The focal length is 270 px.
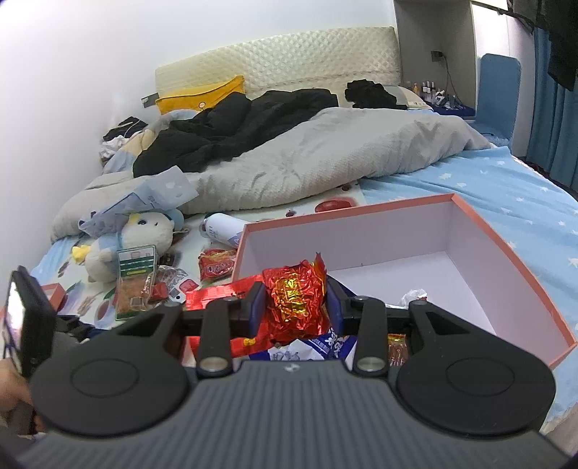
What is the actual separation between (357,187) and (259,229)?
0.337 meters

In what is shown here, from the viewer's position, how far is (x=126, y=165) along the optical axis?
3.742 feet

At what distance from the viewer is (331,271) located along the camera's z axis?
0.438 m

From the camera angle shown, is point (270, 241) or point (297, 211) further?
point (297, 211)

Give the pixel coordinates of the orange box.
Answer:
(523, 274)

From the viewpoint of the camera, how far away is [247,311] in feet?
0.307

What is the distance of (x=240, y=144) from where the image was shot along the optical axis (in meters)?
0.765

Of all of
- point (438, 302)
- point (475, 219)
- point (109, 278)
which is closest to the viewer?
point (475, 219)

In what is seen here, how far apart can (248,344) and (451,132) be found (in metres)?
0.799

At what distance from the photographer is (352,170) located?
610 millimetres

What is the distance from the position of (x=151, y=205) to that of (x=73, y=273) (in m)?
0.348

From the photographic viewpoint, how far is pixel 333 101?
888mm

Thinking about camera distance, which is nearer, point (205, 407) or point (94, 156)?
point (205, 407)

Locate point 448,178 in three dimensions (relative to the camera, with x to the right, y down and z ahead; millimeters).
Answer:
(407, -119, 616)

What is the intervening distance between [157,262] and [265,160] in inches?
15.38

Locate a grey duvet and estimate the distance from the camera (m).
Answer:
(325, 162), 0.618 m

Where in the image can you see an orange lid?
(54, 292)

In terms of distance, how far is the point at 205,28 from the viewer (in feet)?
4.916

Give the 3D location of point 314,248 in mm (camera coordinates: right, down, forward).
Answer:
(32, 37, 413)

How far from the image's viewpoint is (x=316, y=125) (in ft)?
2.579

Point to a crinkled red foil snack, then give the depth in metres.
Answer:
[294,299], 0.130 metres
